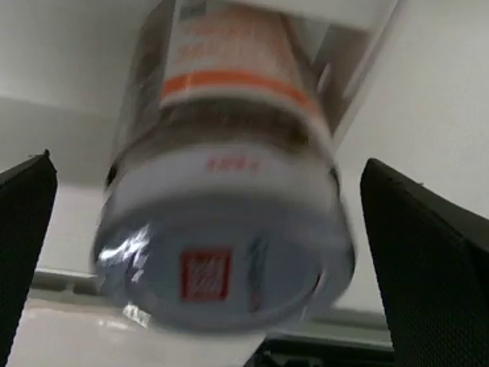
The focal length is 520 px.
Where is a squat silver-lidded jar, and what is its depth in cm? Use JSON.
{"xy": [226, 170], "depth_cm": 10.4}
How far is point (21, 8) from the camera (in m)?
0.184
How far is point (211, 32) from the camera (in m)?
0.145
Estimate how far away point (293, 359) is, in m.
0.381
